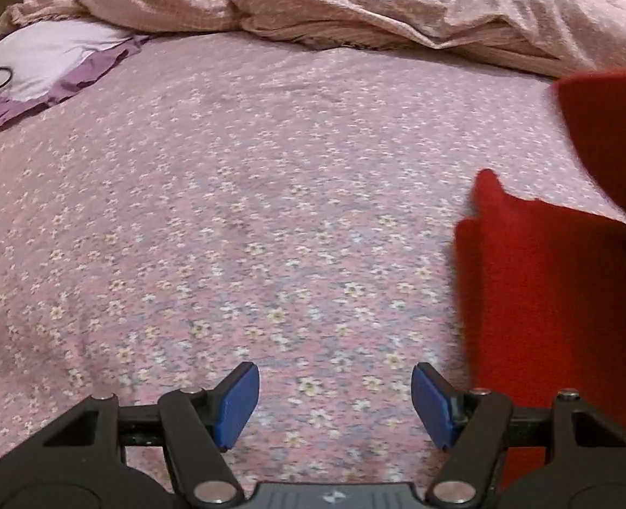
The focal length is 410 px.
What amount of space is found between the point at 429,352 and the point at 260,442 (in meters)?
0.108

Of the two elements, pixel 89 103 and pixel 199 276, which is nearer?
pixel 199 276

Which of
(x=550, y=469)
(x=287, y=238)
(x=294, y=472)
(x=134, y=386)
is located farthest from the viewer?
(x=287, y=238)

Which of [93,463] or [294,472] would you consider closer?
[93,463]

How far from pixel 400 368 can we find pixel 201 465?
0.168 metres

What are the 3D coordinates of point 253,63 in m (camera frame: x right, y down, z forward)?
(-0.088, -0.274, 0.532)

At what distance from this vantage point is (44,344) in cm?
22.7

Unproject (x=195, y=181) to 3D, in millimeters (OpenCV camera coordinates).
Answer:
(-101, -62, 334)

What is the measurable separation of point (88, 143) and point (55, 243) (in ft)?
0.508

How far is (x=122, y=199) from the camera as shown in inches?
12.51

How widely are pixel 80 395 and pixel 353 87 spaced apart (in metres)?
0.441

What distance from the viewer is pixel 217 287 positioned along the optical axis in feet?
0.834

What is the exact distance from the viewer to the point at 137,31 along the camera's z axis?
2.103 feet

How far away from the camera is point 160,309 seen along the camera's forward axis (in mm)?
241

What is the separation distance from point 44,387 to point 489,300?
28.7cm

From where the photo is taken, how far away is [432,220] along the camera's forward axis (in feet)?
0.991

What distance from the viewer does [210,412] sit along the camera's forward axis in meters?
0.098

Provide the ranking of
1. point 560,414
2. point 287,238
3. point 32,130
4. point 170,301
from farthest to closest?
point 32,130 > point 287,238 > point 170,301 > point 560,414

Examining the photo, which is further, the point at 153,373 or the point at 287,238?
the point at 287,238

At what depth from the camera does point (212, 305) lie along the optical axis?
0.801 ft

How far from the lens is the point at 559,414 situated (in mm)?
77

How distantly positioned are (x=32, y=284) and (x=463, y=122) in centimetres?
45.4

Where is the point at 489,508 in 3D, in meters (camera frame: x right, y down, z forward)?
(0.029, 0.042, 0.053)
